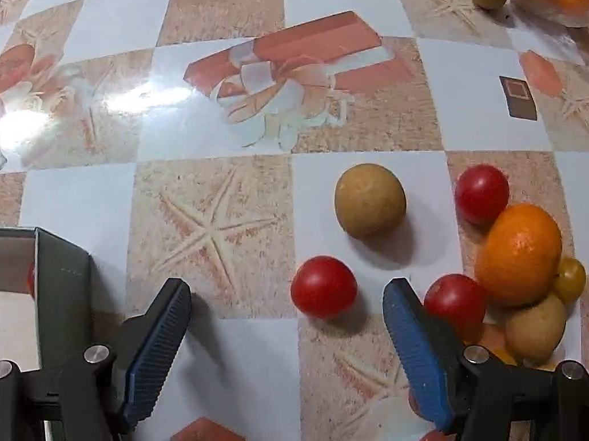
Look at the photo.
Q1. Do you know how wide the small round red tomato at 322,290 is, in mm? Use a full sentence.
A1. The small round red tomato at 322,290 has a width of 21 millimeters.

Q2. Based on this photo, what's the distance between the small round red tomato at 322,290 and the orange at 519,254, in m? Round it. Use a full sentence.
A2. Measured point to point, the small round red tomato at 322,290 and the orange at 519,254 are 0.07 meters apart.

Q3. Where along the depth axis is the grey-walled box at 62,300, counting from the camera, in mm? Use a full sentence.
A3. The camera is separated from the grey-walled box at 62,300 by 102 millimeters.

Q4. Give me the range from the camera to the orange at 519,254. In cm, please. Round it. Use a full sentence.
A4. The distance between the lens and the orange at 519,254 is 9 centimeters.

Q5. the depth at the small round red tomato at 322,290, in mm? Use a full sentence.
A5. The camera is separated from the small round red tomato at 322,290 by 107 millimeters.

